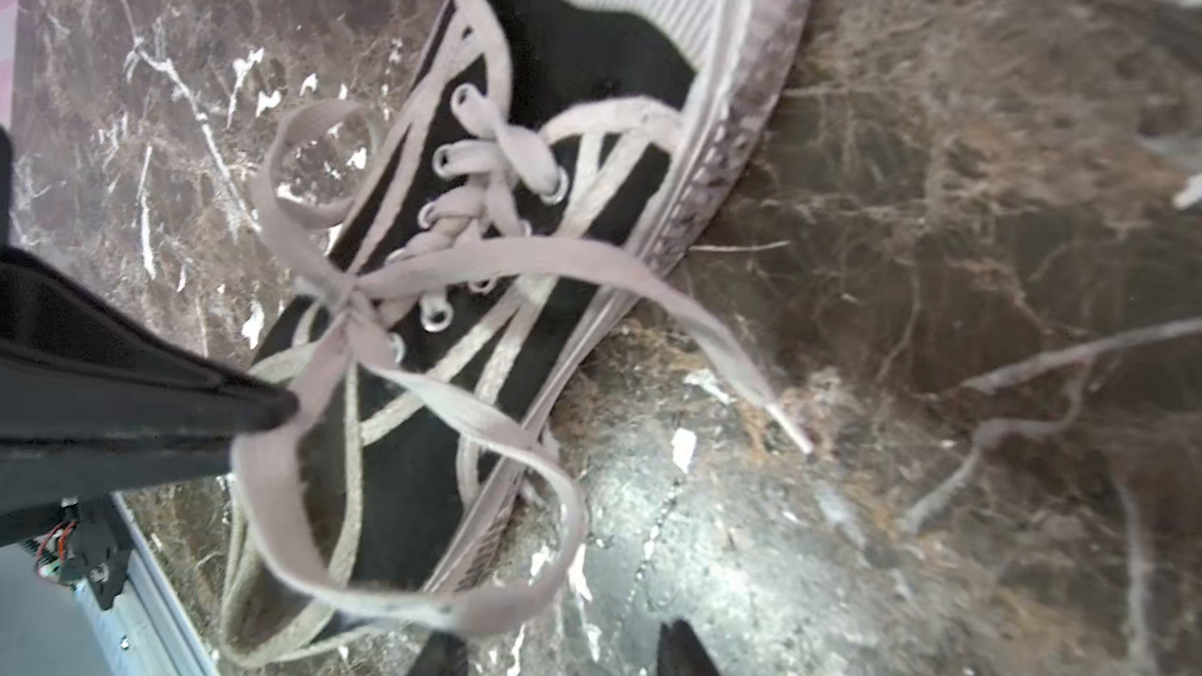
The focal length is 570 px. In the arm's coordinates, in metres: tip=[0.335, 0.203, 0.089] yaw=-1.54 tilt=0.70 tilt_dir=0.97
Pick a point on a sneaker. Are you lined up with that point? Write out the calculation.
Sneaker: at (565, 147)
Where the gripper would land if lowered vertically: (713, 503)
Offset right in the picture: about -0.022 m
Offset up in the picture: about 0.087 m
Picture right, in the arm's axes = (cos(yaw), sin(yaw)) = (cos(-1.54), sin(-1.54)) = (0.031, -1.000)
Picture up, in the arm's axes = (-sin(yaw), cos(yaw)) = (1.000, 0.031)
Move = offset right * picture right + offset up * picture up = -0.022 * (0.031, -1.000) + 0.087 * (1.000, 0.031) = (0.086, 0.025) m
New position = tip + move = (0.335, 0.203) + (0.086, 0.025) = (0.421, 0.228) m
Distance to move = sqrt(0.086^2 + 0.025^2) = 0.090 m
Lined up (within 0.02 m)? 0.090 >= 0.02, so no
